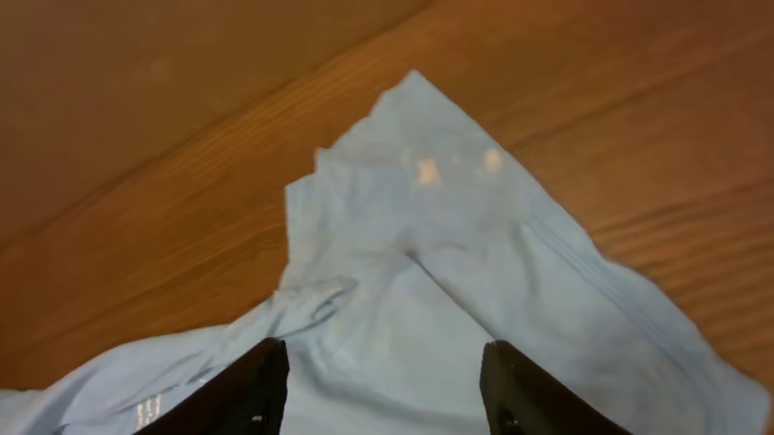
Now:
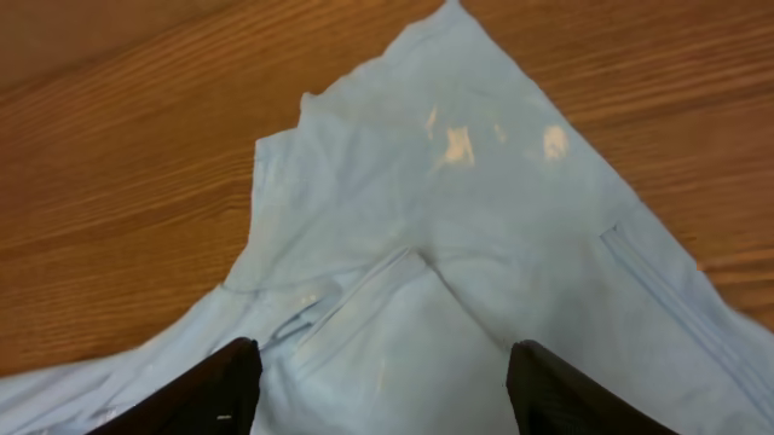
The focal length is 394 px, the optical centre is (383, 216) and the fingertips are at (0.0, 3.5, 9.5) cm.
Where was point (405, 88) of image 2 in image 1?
[387, 136]
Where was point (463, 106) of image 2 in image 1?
[428, 144]
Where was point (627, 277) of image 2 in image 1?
[543, 247]
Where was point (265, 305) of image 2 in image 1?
[305, 296]
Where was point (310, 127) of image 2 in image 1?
[324, 171]
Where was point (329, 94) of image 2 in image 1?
[336, 147]
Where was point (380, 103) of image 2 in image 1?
[371, 149]
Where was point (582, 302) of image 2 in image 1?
[515, 269]
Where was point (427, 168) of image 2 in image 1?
[407, 190]
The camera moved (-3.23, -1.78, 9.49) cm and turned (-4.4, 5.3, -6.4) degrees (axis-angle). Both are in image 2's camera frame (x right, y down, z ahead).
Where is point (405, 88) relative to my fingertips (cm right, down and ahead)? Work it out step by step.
Same point in image 1: (387, 136)
Lens distortion: small
With the camera's turn undone = (387, 136) rotated by (4.4, -5.3, 6.4) degrees = (361, 103)
Disparity in x = 361 - 405 = -44 px
Pixels from centre = 361 - 383 = -22 px
Depth = (focal length * move right - pixels from centre * move ahead) / disparity = (394 * (-3.23) - (-22) * 9.49) / (-44) = (-1272.62 - (-208.78)) / (-44) = -1063.84 / (-44) = 24.2 cm
Right of the camera = (x - centre x) * depth / focal length = (405 - 383) * 24.2 / 394 = 1.4 cm
Down from the camera = (y - centre y) * depth / focal length = (88 - 216) * 24.2 / 394 = -7.9 cm
From the fingertips = (right, down, depth) - fingertips = (1.4, -7.9, 24.2) - (0.0, 3.5, 9.5) = (1.4, -11.4, 14.7) cm
Between the fingers? no
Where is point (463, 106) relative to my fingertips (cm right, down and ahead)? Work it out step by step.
Same point in image 1: (428, 144)
Lens distortion: small
With the camera's turn undone = (428, 144) rotated by (4.4, -5.3, 6.4) degrees = (401, 116)
Disparity in x = 401 - 463 = -62 px
Pixels from centre = 401 - 383 = 18 px
Depth = (focal length * move right - pixels from centre * move ahead) / disparity = (394 * (-3.23) - 18 * 9.49) / (-62) = (-1272.62 - 170.82) / (-62) = -1443.44 / (-62) = 23.3 cm
Right of the camera = (x - centre x) * depth / focal length = (463 - 383) * 23.3 / 394 = 4.7 cm
Down from the camera = (y - centre y) * depth / focal length = (106 - 216) * 23.3 / 394 = -6.5 cm
From the fingertips = (right, down, depth) - fingertips = (4.7, -6.5, 23.3) - (0.0, 3.5, 9.5) = (4.7, -10.0, 13.8) cm
Between the fingers? no
